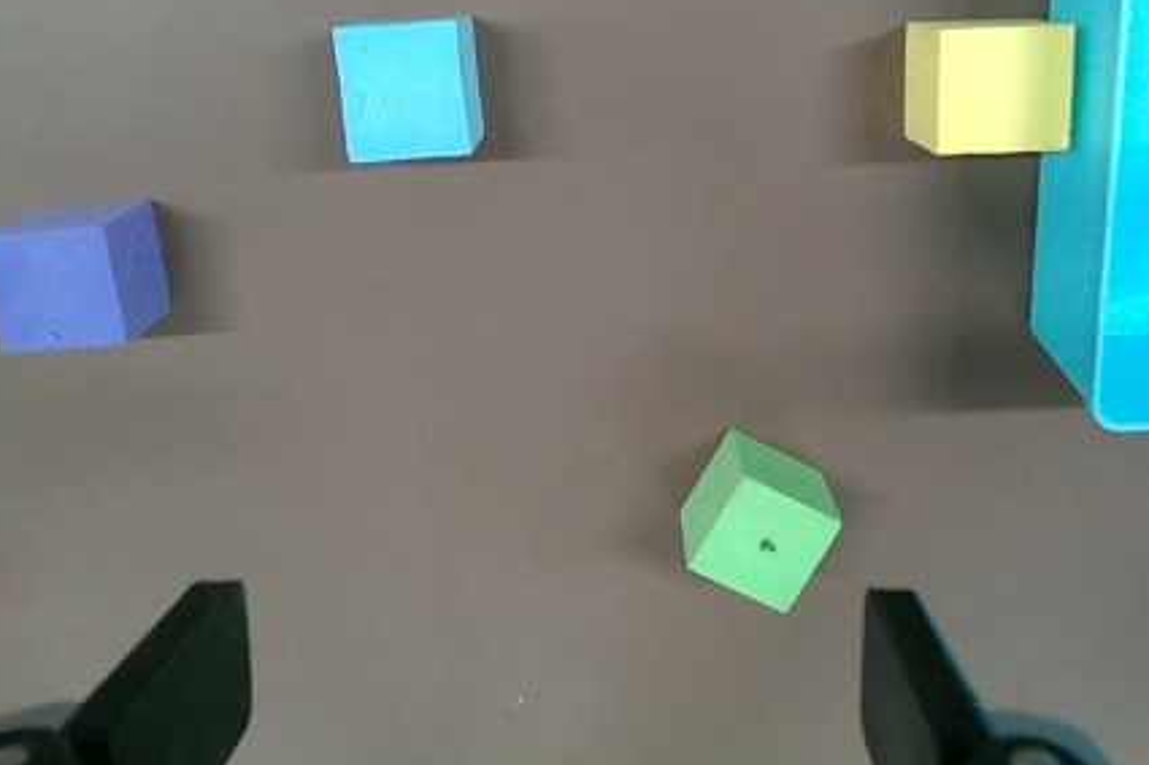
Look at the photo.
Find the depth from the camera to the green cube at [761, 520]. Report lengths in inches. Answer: Approximately 21.2 inches.
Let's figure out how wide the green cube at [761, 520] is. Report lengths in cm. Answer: That'd be about 8.2 centimeters.
